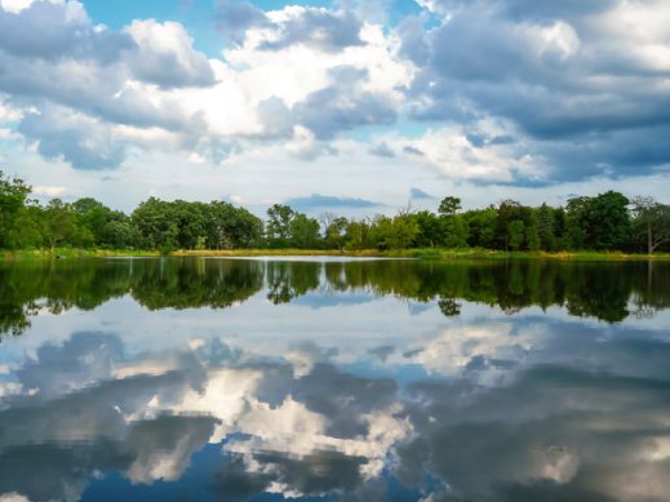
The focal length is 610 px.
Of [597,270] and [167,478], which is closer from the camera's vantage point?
[167,478]

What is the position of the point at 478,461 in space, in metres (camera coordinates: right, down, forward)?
(1.73, 2.56, 7.62)

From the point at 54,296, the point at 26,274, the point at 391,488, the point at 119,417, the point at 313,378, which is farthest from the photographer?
the point at 26,274

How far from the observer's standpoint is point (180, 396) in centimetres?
1007

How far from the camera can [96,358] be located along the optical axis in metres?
13.4

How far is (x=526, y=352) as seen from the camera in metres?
15.1

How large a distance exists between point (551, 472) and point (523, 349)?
8557 mm

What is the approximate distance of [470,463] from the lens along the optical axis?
24.7ft

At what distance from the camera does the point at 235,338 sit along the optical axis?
1620cm

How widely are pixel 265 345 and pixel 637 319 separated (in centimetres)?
1396

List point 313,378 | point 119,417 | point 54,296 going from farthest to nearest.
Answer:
point 54,296 > point 313,378 > point 119,417

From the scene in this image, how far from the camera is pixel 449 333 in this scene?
17923 millimetres

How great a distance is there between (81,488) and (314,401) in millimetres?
4355

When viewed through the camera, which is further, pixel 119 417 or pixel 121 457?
pixel 119 417

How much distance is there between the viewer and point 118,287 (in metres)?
34.3

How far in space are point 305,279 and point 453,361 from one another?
28712mm

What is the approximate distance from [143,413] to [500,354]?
29.2 ft

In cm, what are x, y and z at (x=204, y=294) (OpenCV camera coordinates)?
(-640, 216, 2955)

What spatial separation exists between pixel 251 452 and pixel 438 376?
18.5 ft

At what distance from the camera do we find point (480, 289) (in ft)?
113

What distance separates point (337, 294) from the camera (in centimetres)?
3044

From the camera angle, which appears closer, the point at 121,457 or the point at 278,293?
the point at 121,457

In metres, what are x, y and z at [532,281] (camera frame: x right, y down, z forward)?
(13.14, 2.08, 42.14)
